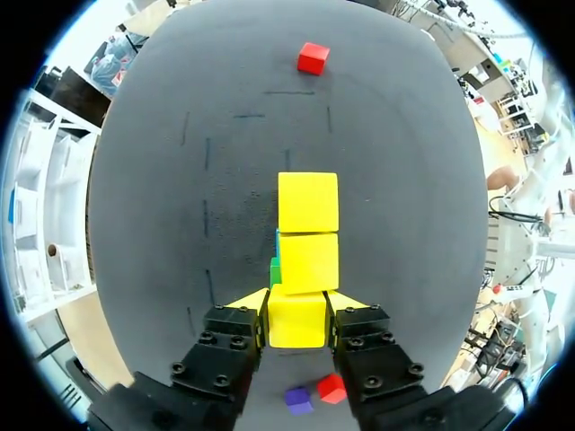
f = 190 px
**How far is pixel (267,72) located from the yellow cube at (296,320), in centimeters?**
Estimated: 25.5 cm.

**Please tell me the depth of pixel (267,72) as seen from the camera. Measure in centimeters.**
It's roughly 18.0 cm from the lens.

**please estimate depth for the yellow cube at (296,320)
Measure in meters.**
0.091 m.

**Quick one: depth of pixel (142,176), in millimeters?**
About 164 mm from the camera.

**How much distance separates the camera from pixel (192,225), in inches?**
About 6.8 in.

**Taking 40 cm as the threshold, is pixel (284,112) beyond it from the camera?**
No

